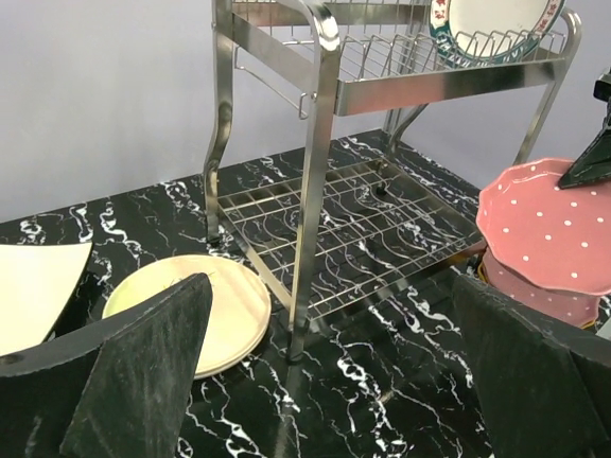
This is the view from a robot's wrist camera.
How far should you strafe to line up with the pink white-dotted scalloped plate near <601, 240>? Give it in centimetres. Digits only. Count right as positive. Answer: 28.4
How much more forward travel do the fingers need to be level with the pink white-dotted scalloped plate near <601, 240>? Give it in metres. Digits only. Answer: 0.199
